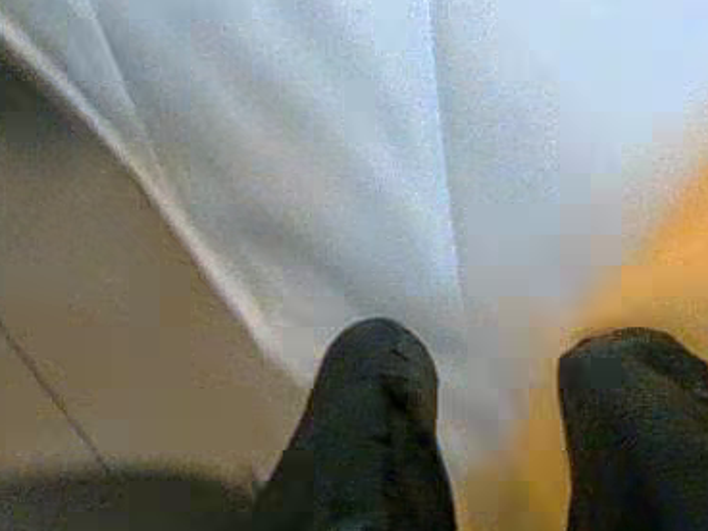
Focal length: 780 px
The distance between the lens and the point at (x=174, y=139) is 0.226 metres.
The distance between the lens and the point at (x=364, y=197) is 0.171 metres.
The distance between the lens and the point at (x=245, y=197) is 0.208 metres.
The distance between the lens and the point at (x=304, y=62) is 0.176 metres.
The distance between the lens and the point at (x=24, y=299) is 0.937 metres.
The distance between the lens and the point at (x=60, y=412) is 0.873 metres.
